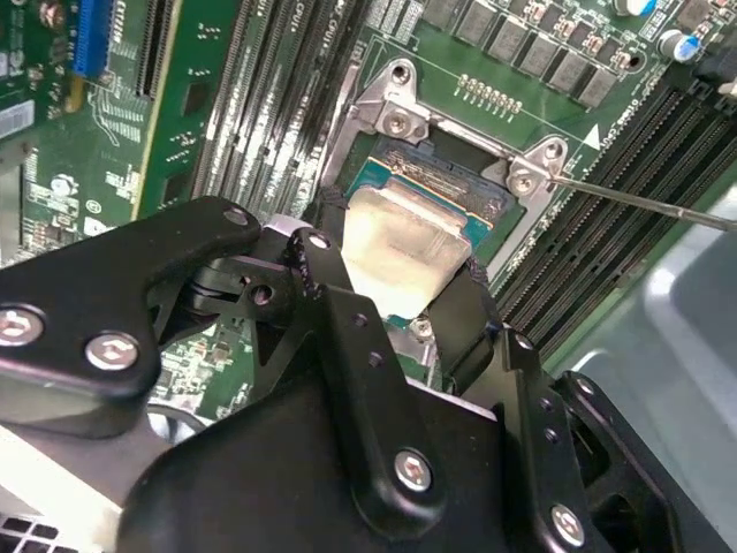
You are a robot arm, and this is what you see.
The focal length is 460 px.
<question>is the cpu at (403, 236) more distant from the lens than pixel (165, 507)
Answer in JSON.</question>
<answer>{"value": true}</answer>
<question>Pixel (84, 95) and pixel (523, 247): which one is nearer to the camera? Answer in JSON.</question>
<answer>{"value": "pixel (84, 95)"}</answer>
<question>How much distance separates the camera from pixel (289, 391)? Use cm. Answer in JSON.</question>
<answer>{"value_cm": 7.3}</answer>
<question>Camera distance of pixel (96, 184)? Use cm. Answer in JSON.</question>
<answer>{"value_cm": 16.2}</answer>
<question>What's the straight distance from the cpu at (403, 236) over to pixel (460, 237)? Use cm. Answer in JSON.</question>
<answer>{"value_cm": 1.8}</answer>
